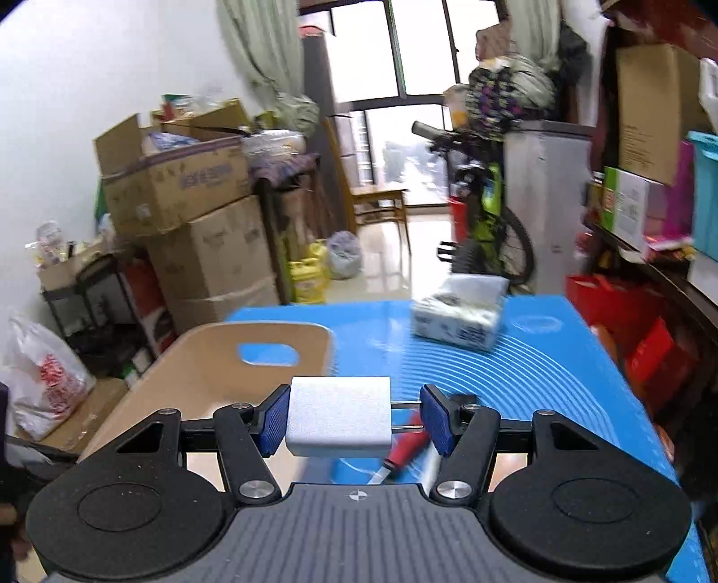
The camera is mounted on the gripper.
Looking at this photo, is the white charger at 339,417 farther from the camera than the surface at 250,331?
No
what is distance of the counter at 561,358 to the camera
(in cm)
42.1 cm
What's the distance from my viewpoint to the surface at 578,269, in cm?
114.1 cm
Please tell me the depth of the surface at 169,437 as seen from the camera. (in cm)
7.0 cm
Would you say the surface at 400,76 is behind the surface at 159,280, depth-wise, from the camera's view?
Yes
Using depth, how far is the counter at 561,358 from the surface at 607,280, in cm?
77.7 cm
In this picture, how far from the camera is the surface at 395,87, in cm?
251.3 cm
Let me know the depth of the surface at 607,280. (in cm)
92.0 cm
